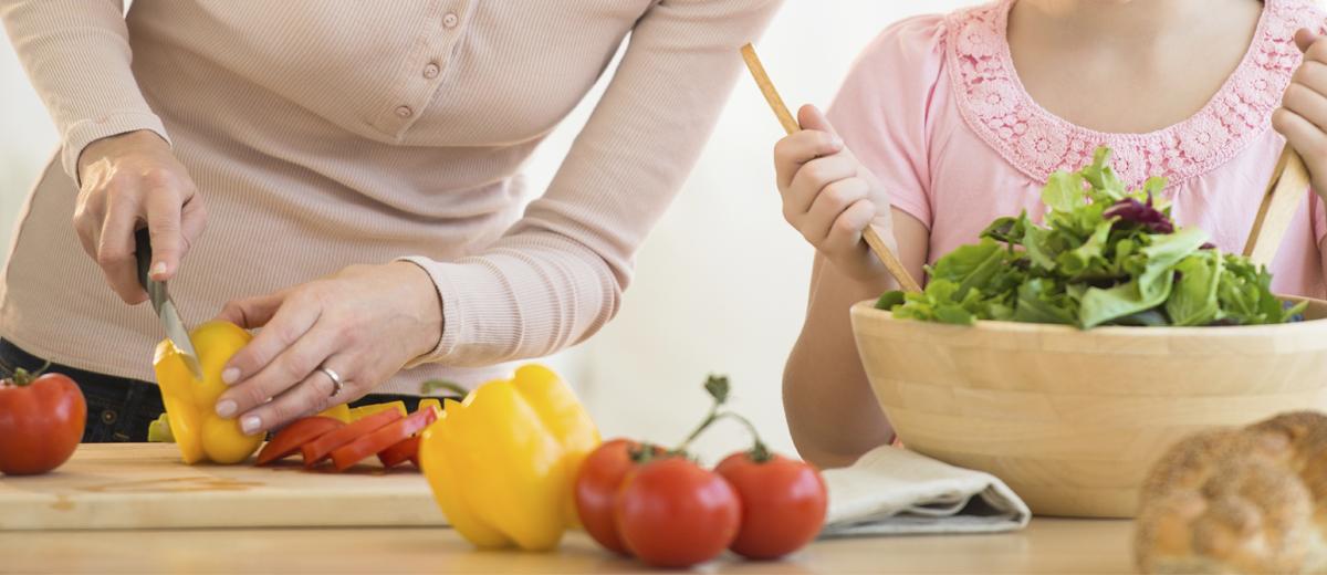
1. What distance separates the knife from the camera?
1.58 m
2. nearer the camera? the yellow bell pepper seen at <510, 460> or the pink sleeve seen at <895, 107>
The yellow bell pepper
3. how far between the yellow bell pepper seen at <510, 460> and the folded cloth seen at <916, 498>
0.24 m
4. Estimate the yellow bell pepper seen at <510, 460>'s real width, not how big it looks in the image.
0.09 m
